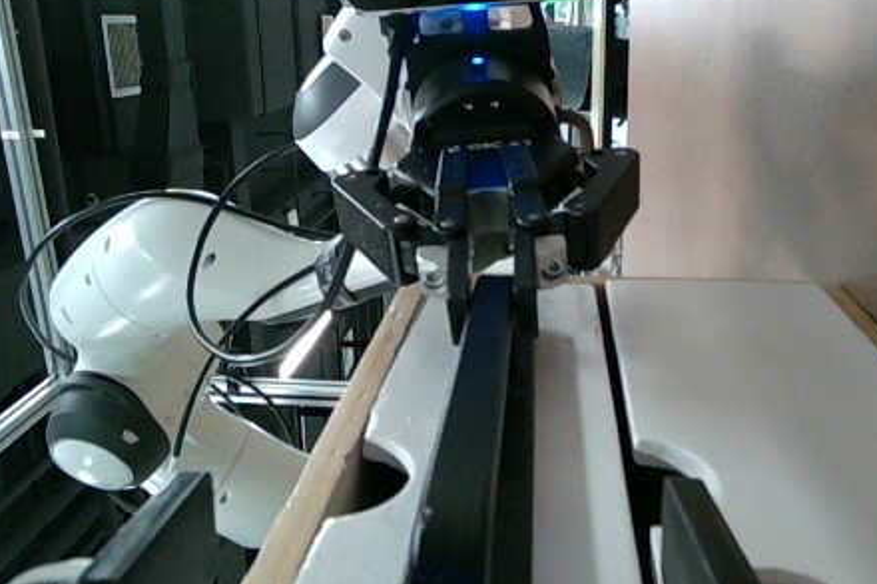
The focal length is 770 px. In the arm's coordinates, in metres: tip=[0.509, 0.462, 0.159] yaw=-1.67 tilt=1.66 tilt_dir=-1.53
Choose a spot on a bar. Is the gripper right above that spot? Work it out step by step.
Bar: at (475, 431)
Going straight down, the gripper lands at: (496, 495)
Error right in the picture ~ 0.016 m, ignoring height (the point only appears left of the landing spot because of the viewpoint)
Error up in the picture ~ -0.006 m, ignoring height (the point only appears above the landing spot because of the viewpoint)
Picture right, in the arm's axes = (cos(yaw), sin(yaw)) = (cos(-1.67), sin(-1.67)) = (-0.099, -0.995)
Picture up, in the arm's axes = (-sin(yaw), cos(yaw)) = (0.995, -0.099)
Move = error right * picture right + error up * picture up = 0.016 * (-0.099, -0.995) + (-0.006) * (0.995, -0.099) = (-0.008, -0.015) m
Goal = tip + move = (0.509, 0.462) + (-0.008, -0.015) = (0.501, 0.447) m
Distance to move = sqrt((-0.008)**2 + (-0.015)**2) = 0.017 m
Lined up (within 0.02 m)? 0.017 < 0.02, so yes
